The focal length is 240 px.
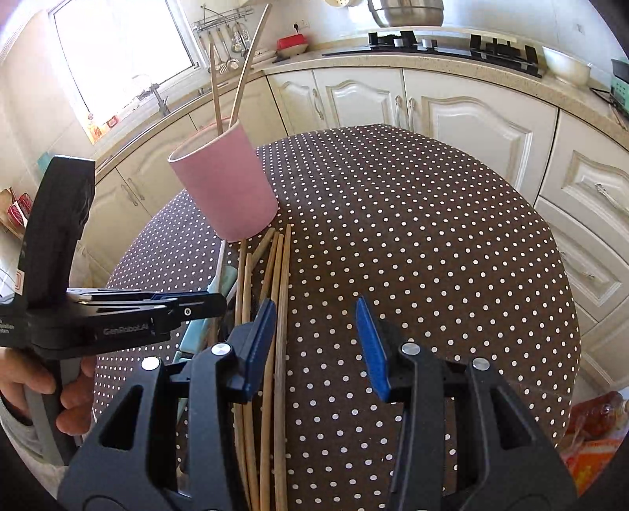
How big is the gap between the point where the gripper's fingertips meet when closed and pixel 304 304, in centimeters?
6.0

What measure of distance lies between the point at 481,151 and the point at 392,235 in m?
0.49

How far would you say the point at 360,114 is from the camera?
74.4cm

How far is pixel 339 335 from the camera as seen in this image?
0.536 ft

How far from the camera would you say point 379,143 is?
32.3 centimetres

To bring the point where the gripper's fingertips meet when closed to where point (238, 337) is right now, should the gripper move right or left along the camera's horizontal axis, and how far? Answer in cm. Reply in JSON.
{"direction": "left", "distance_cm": 3.0}

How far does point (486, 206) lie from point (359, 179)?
14.7cm

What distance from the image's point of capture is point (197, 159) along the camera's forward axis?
18.4cm

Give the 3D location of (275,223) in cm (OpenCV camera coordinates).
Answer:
(-4.3, -2.2, 26.0)

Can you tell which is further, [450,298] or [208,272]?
[208,272]

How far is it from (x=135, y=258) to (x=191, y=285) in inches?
6.61

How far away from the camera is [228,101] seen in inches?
38.43

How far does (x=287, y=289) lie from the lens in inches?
7.81

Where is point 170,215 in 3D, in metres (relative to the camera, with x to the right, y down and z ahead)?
(-0.241, -0.048, 0.353)

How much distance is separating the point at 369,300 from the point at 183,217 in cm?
30.0

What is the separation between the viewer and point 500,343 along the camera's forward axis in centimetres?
12.2

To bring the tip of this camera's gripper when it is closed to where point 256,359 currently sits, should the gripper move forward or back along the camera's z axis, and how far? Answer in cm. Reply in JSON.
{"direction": "back", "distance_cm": 5.3}

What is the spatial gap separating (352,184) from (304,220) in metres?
0.07

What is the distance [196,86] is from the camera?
48.31 inches

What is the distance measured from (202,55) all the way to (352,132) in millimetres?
1550

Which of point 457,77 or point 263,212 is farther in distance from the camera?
point 457,77

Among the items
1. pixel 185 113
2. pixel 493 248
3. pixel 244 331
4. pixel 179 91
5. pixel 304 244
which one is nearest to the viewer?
pixel 244 331

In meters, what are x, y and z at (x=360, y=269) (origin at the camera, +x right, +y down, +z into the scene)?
(0.037, 0.021, 0.195)

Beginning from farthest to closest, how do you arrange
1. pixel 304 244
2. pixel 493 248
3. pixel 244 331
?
pixel 304 244 → pixel 493 248 → pixel 244 331

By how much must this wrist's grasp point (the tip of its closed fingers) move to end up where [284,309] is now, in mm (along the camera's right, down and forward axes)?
(-26, 15, 55)

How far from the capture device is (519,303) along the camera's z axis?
0.434 feet
